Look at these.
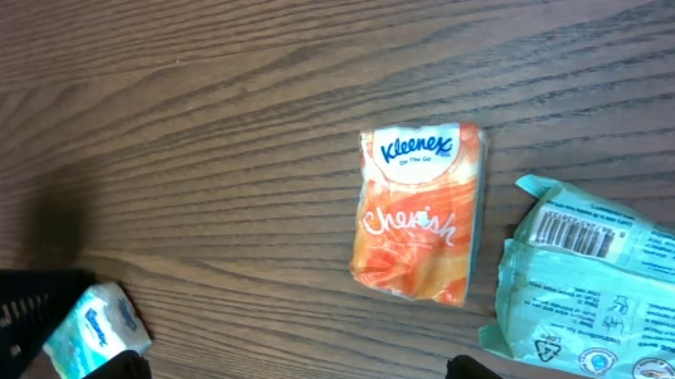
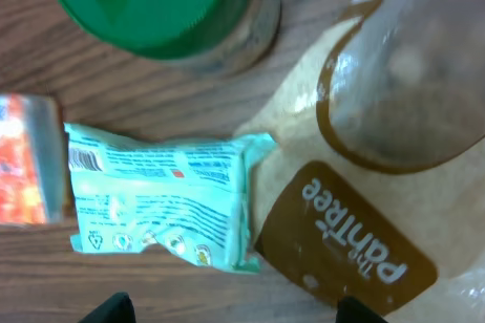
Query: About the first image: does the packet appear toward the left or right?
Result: left
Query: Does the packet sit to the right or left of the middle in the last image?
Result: left
